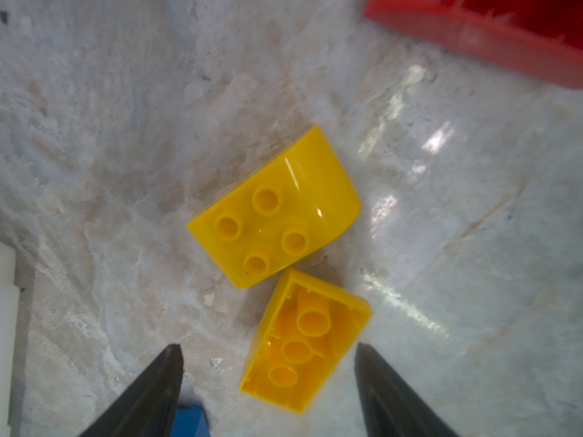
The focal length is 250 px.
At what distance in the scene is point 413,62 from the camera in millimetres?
80

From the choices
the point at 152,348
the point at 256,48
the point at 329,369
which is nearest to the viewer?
the point at 256,48

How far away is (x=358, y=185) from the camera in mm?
95

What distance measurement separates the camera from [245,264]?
85 millimetres

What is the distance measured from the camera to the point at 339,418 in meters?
0.149

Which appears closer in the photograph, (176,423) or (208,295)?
(208,295)

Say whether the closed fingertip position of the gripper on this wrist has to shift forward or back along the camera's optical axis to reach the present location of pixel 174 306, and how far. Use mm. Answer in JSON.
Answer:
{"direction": "forward", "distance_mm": 30}

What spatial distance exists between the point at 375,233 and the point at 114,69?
114 mm

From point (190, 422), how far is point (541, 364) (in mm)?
184

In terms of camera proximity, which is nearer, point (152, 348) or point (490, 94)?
point (490, 94)

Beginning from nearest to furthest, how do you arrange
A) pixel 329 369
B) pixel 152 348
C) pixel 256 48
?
1. pixel 256 48
2. pixel 329 369
3. pixel 152 348

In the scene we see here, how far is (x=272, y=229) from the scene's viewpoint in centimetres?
8.1

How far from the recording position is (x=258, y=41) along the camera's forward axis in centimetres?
7.9

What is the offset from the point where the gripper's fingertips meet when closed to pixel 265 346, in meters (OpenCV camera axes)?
(-0.002, 0.000, 0.009)

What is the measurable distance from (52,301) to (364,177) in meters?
0.176

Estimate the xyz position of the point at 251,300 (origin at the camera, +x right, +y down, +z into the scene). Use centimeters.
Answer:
(-2.0, 3.8, 11.9)

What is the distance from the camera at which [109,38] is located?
0.079m

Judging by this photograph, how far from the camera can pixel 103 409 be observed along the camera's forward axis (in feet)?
0.536

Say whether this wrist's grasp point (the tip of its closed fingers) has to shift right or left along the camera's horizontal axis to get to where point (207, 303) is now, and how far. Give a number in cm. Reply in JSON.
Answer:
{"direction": "left", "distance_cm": 3.4}

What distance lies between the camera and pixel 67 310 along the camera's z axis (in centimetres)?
12.9

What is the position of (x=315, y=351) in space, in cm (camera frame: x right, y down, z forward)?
(0.9, 5.1, 10.2)

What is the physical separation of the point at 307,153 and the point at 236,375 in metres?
0.128

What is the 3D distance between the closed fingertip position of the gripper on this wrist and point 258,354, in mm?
10

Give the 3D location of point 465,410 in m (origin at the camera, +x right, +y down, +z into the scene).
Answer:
(0.091, 0.095, 0.138)

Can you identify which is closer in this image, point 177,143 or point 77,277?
point 177,143

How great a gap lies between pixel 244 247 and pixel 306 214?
0.025 meters

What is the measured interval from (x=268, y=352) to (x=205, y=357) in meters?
0.055
